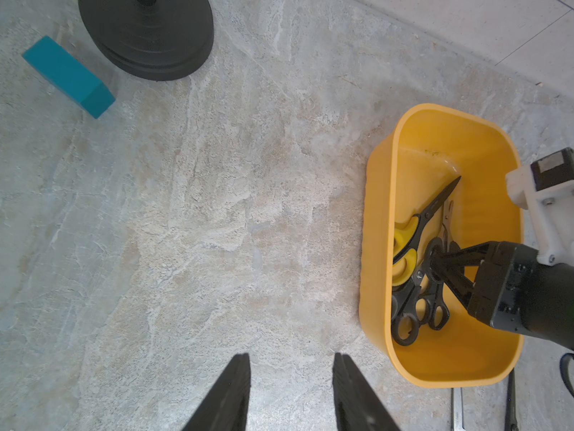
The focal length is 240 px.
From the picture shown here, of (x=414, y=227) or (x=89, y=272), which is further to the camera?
(x=414, y=227)

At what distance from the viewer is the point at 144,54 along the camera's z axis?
0.218 metres

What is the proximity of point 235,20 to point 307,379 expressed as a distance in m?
0.350

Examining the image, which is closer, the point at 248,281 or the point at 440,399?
the point at 248,281

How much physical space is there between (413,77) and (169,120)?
291 mm

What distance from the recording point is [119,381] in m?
0.200

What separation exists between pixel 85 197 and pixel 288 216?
6.93 inches

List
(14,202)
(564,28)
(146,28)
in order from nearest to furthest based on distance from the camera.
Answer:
(14,202), (146,28), (564,28)

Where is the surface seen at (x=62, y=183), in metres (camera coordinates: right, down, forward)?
(-0.185, -0.025, 0.207)

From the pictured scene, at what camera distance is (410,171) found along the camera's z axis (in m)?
0.284

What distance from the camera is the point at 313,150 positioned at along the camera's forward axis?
262 millimetres

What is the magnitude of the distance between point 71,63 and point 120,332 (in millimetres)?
205

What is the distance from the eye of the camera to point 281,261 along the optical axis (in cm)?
24.2

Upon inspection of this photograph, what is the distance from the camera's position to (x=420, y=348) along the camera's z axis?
25.6 cm

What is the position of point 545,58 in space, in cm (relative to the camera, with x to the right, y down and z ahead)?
(37.0, -21.0, 33.9)

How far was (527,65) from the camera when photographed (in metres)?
0.354

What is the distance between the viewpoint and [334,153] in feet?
0.880

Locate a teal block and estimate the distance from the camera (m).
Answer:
(68, 76), 0.196 m
